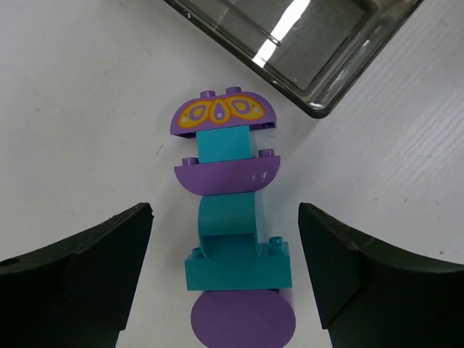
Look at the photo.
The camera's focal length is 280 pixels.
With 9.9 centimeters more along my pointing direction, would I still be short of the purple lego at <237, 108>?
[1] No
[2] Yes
1
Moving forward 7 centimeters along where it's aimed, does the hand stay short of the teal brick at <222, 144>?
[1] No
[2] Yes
1
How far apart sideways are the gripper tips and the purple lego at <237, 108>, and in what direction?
right by 0.8 centimeters
